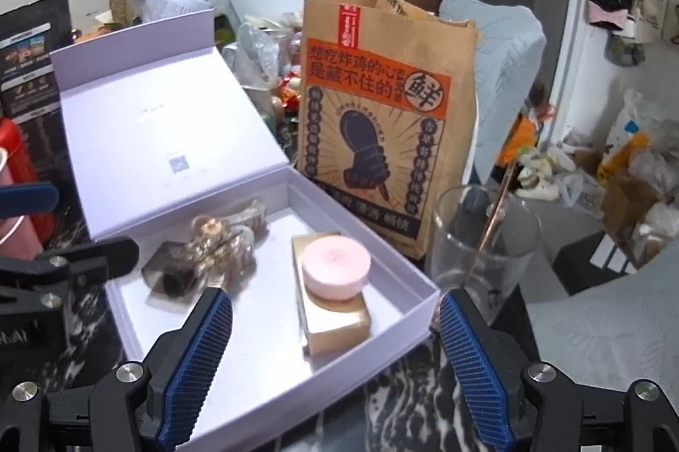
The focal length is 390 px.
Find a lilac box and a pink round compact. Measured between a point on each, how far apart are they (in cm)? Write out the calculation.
Lilac box: pixel (166, 139), depth ≈ 38.9 cm
Pink round compact: pixel (335, 261), depth ≈ 27.6 cm
Difference in the image plane ≈ 21.0 cm
Depth difference = 38.9 - 27.6 = 11.3 cm
Distance = √(difference in the image plane² + depth difference²) = √(21.0² + 11.3²) = 23.8 cm
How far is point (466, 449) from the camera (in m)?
0.224
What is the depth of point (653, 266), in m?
0.545
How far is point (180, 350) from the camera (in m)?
0.083
